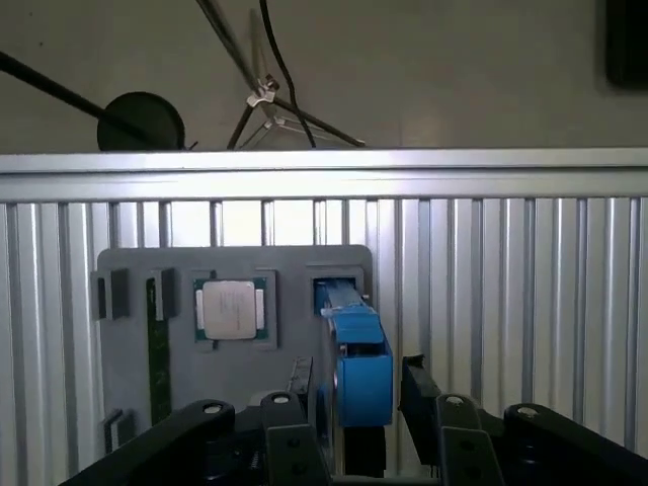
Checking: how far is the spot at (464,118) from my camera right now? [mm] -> It's 1111 mm away.
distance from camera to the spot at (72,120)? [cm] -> The spot at (72,120) sits about 110.0 cm away.
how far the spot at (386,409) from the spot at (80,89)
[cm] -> My estimate is 127.9 cm.
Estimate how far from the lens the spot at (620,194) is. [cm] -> The spot at (620,194) sits about 30.1 cm away.
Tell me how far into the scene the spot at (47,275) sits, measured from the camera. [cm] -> The spot at (47,275) sits about 30.3 cm away.
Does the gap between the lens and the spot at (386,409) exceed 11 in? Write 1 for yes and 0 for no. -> 0
